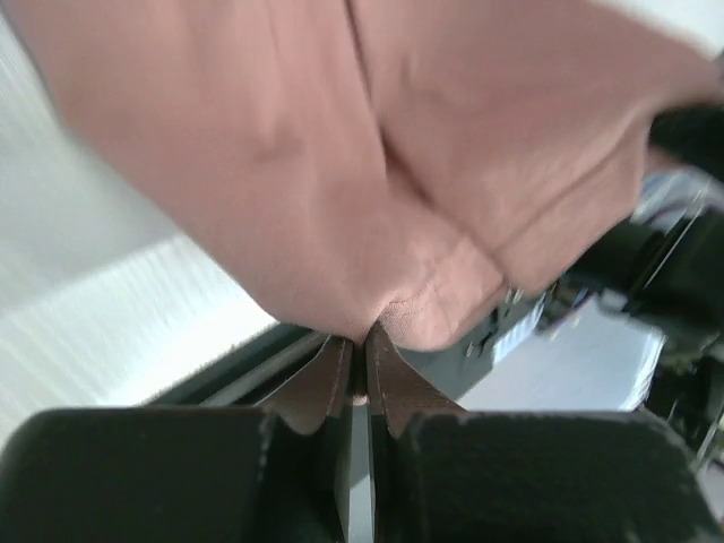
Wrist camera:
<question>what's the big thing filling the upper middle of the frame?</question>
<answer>a pink cloth</answer>
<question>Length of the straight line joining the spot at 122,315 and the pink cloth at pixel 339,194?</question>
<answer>10.2cm</answer>
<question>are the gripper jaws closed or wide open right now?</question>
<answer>The jaws are closed together at their tips.</answer>
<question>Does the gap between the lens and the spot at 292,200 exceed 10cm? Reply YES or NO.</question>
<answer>YES</answer>
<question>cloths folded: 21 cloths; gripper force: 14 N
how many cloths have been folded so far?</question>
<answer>21 cloths have been folded so far.</answer>
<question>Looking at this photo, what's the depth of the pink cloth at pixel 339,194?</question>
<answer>18.6cm</answer>
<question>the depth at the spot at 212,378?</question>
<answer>21.6cm</answer>
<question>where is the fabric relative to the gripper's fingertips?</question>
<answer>The fabric is at the fingertips, with its lower edge pinched between them.</answer>
